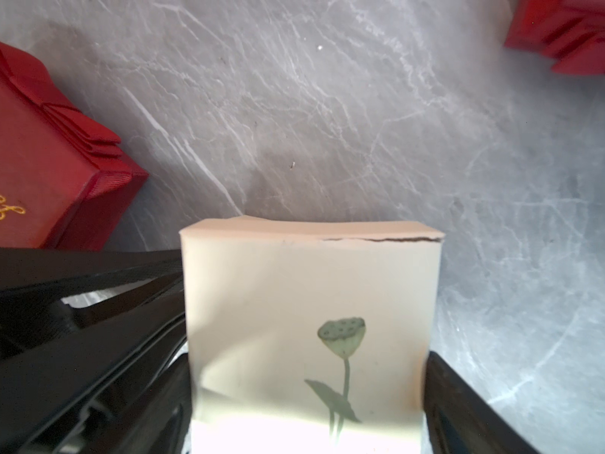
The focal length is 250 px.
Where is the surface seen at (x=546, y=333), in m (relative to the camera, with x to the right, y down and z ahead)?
(0.125, 0.050, 0.127)

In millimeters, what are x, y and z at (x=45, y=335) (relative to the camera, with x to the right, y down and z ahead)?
(-99, 39, 101)

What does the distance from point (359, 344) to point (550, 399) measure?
0.129 meters

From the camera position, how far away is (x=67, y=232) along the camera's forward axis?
115 mm

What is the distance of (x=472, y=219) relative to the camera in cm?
12.3

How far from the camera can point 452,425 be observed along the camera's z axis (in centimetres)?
7.7

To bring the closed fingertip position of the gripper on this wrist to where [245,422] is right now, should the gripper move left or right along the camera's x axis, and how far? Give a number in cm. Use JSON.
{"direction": "left", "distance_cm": 2.3}

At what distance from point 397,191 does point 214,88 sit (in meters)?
0.105

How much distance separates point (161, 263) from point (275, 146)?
0.075 meters

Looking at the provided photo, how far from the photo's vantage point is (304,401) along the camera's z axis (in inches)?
3.63

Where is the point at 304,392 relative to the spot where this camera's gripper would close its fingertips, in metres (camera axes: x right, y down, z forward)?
(-0.002, 0.006, -0.005)

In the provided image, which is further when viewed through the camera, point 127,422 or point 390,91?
point 390,91

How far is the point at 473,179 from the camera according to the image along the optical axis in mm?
120

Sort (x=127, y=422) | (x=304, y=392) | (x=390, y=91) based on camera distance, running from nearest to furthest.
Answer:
(x=127, y=422) → (x=304, y=392) → (x=390, y=91)

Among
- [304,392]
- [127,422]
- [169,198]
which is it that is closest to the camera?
[127,422]

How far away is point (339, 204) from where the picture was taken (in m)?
0.131

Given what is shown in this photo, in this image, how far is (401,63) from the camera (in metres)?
0.116

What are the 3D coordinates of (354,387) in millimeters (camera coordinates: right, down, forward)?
(18, 53, 91)

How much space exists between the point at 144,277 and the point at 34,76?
9.8 centimetres

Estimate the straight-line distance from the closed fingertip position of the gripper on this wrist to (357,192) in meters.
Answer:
0.077

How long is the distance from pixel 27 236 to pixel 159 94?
0.085 m

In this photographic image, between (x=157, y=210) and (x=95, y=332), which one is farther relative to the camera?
(x=157, y=210)

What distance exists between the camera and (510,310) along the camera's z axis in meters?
0.128

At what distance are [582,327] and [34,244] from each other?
26.2 cm

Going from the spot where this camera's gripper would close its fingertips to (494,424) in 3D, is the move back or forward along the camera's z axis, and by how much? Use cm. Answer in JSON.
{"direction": "back", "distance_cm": 3.4}

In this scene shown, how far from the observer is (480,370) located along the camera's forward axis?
135 millimetres
